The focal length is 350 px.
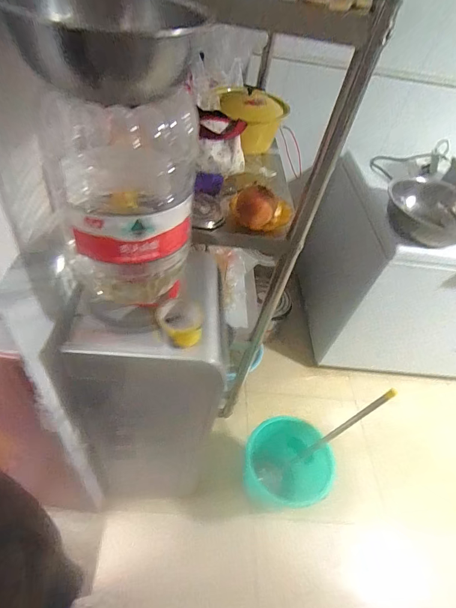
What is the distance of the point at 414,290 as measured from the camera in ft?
5.03

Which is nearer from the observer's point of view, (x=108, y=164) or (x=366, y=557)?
(x=108, y=164)

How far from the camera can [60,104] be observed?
47.5 cm

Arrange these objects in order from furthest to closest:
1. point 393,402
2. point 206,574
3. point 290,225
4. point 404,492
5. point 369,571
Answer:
point 393,402 → point 404,492 → point 369,571 → point 206,574 → point 290,225

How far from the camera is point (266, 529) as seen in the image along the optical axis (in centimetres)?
136.7

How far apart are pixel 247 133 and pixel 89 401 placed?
0.91 metres

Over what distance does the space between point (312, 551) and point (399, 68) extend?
2.10m

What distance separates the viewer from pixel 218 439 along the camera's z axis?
164.6 cm

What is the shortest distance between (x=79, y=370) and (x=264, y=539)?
111.9 centimetres

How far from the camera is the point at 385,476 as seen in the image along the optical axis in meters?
1.75

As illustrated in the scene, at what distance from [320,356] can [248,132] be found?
3.982 feet

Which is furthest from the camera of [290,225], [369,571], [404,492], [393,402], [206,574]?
[393,402]

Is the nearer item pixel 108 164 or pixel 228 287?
pixel 108 164

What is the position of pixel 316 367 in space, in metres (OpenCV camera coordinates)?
(0.489, 0.365, 1.975)

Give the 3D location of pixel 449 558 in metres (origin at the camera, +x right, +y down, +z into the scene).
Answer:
(0.931, 1.082, 1.460)

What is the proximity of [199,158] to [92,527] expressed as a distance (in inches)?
53.20

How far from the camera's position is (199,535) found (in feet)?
4.36

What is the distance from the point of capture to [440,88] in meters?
1.78

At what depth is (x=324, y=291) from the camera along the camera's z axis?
2058mm

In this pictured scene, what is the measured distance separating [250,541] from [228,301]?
3.152 feet

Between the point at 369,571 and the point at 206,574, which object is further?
the point at 369,571

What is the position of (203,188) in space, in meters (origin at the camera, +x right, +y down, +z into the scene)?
(-0.071, -0.314, 0.993)

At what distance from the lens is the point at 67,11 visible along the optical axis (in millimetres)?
498
